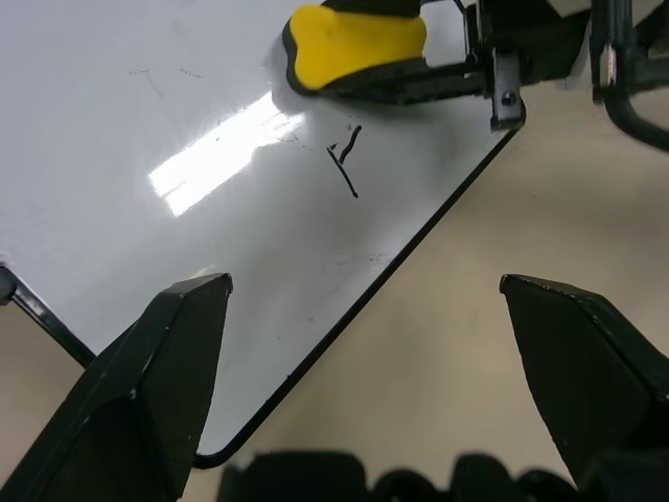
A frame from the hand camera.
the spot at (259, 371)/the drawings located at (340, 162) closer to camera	the spot at (259, 371)
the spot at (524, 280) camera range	3.8 inches
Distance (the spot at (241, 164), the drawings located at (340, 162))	1.7 inches
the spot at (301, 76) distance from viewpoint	6.8 inches
